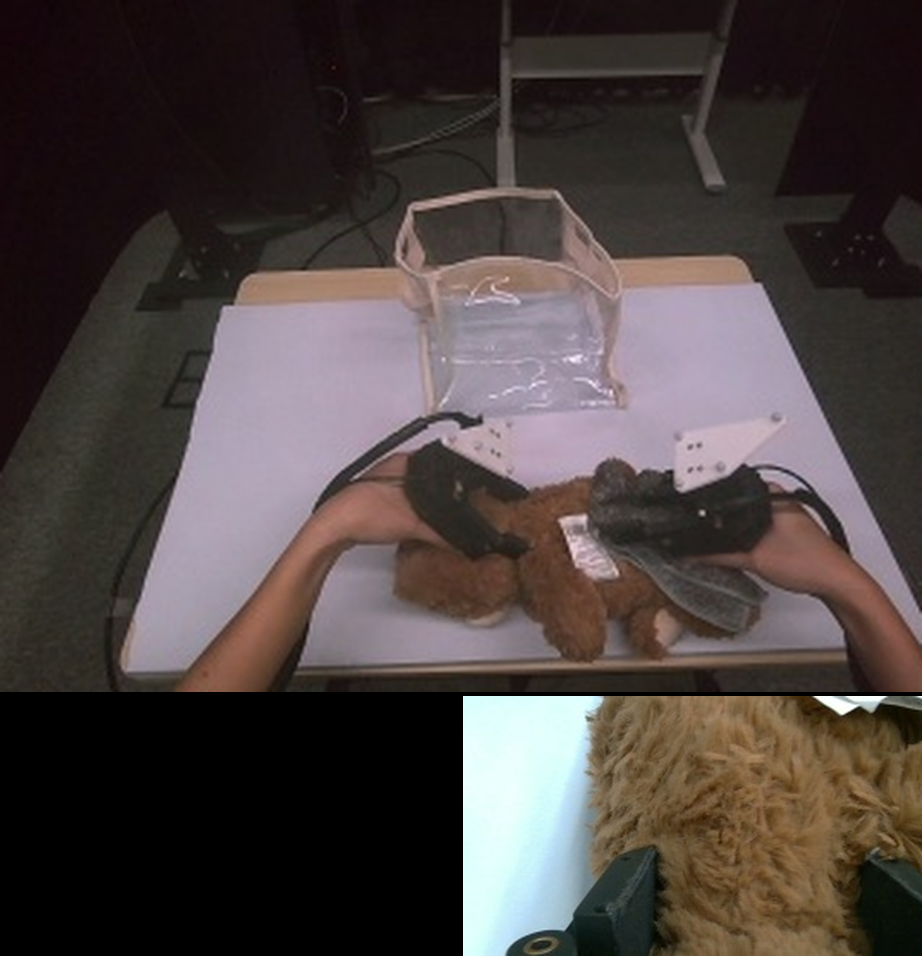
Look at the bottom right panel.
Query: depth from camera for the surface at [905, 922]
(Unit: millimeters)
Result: 72
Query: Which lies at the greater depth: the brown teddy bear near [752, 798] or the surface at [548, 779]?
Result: surface at [548, 779]
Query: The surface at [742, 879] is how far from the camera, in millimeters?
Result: 89
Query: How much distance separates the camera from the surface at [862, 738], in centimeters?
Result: 9.6
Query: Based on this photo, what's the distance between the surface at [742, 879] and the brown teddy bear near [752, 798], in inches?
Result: 0.8
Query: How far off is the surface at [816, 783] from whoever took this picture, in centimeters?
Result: 9.3
